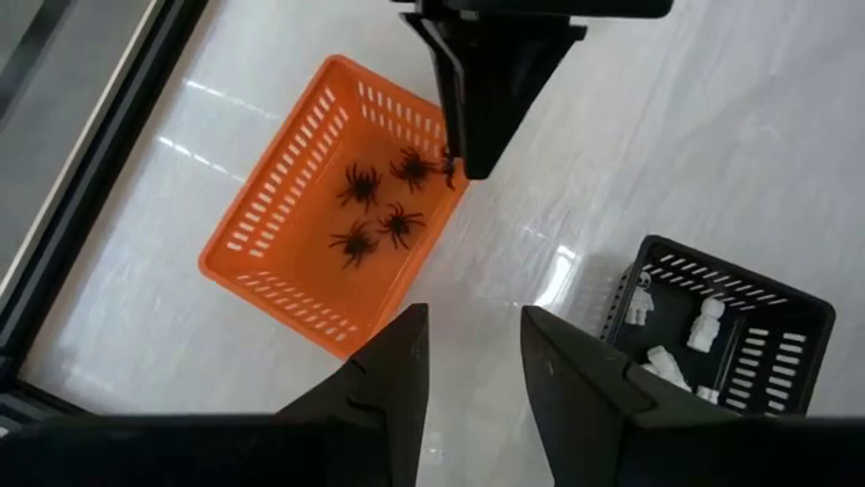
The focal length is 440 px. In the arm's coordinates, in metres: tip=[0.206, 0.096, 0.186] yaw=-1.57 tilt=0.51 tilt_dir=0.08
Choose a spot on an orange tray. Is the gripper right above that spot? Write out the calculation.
Orange tray: at (358, 119)
Where the gripper would land: (465, 321)
Gap right in the picture ≈ -0.073 m
Gap up in the picture ≈ 0.140 m
Picture right, in the arm's axes = (cos(yaw), sin(yaw)) = (cos(-1.57), sin(-1.57)) = (0.001, -1.000)
Picture up, in the arm's axes = (-sin(yaw), cos(yaw)) = (1.000, 0.001)
Move = gap right × picture right + gap up × picture up = -0.073 × (0.001, -1.000) + 0.140 × (1.000, 0.001) = (0.140, 0.073) m
Goal = tip + move = (0.206, 0.096) + (0.140, 0.073) = (0.346, 0.169) m
Distance to move = √(0.140² + 0.073²) = 0.158 m
Lined up (within 0.02 m)? 0.158 ≥ 0.02, so no
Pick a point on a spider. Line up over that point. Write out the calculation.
Spider: at (398, 222)
Where the gripper would land: (465, 321)
Gap right in the picture ≈ -0.045 m
Gap up in the picture ≈ 0.067 m
Picture right, in the arm's axes = (cos(yaw), sin(yaw)) = (cos(-1.57), sin(-1.57)) = (0.001, -1.000)
Picture up, in the arm's axes = (-sin(yaw), cos(yaw)) = (1.000, 0.001)
Move = gap right × picture right + gap up × picture up = -0.045 × (0.001, -1.000) + 0.067 × (1.000, 0.001) = (0.067, 0.045) m
Goal = tip + move = (0.206, 0.096) + (0.067, 0.045) = (0.273, 0.141) m
Distance to move = √(0.067² + 0.045²) = 0.081 m
Lined up before the move (within 0.02 m)? 0.081 ≥ 0.02, so no
